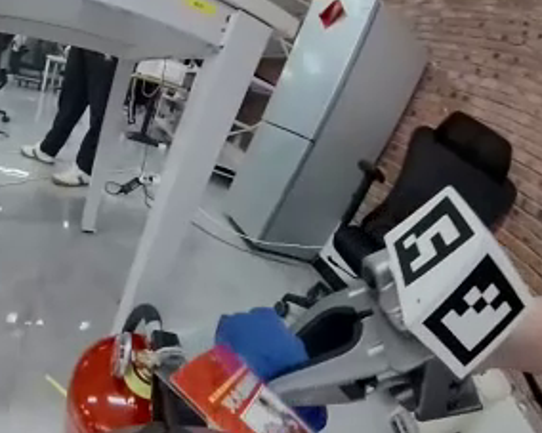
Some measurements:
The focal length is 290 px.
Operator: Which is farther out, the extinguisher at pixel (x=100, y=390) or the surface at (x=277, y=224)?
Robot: The surface at (x=277, y=224)
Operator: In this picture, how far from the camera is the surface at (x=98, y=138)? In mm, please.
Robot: 1339 millimetres
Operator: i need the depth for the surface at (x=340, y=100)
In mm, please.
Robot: 1547 millimetres
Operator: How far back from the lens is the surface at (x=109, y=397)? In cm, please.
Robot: 16.6 centimetres
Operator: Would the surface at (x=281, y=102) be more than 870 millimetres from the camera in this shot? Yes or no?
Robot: Yes
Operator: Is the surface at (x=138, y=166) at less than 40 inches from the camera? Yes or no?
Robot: No
